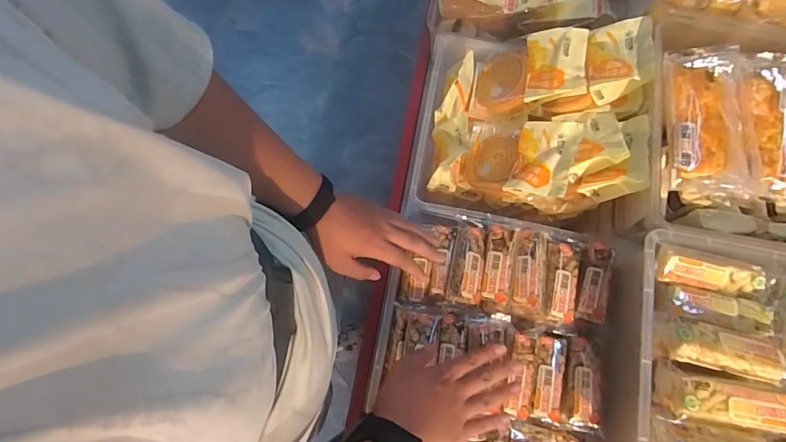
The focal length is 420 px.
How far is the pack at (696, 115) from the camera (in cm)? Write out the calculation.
Opposite edges: (699, 49), (699, 177)
True span ≈ 16.2 cm
Span in pixels = 177 - 49 = 128 px
Depth = focal length × true span / span in pixels = 420 × 16.2 / 128 = 53.2 cm
